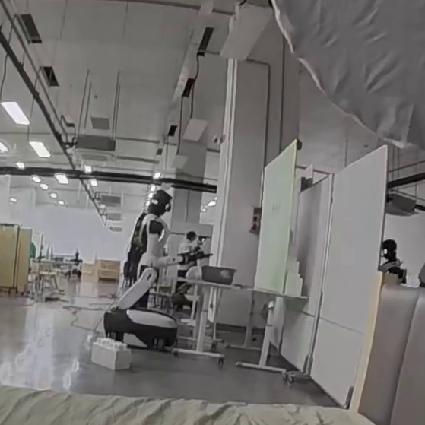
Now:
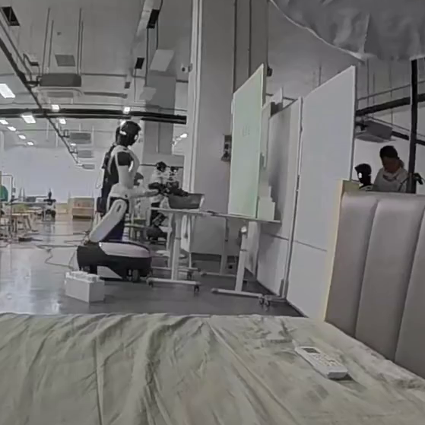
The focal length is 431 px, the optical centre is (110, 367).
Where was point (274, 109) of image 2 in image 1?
[305, 184]
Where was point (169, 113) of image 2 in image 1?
[199, 181]
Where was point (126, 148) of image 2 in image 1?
[157, 217]
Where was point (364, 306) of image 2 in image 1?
[399, 401]
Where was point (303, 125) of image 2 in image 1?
[333, 201]
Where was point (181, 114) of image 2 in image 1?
[211, 183]
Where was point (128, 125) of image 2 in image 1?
[159, 193]
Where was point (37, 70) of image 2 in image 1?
[73, 131]
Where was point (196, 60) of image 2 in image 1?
[229, 130]
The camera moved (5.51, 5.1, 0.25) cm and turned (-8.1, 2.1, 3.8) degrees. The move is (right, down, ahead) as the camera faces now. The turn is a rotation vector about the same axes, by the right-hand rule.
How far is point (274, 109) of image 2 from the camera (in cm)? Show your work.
In image 1: (305, 184)
Lens distortion: too large to triangulate
Depth by eye ≈ 362.3 cm
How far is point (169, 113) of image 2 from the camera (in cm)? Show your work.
In image 1: (199, 181)
Lens distortion: too large to triangulate
Depth by eye ≈ 650.8 cm
